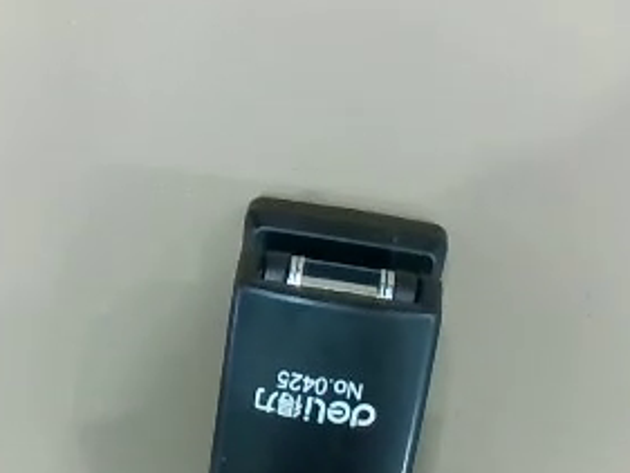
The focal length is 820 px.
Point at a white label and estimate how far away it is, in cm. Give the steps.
Location: (303, 397)
Edge pixels: (259, 389), (374, 409)
Apparent size = √((374 − 259)² + (409 − 389)²) = 117 px
Physical size ≈ 1.5 cm
Distance = focal length × physical size ÷ apparent size = 820 × 1.5 ÷ 117 = 10.5 cm
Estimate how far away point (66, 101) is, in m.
0.13
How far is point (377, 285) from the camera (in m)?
0.11
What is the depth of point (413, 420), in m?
0.11
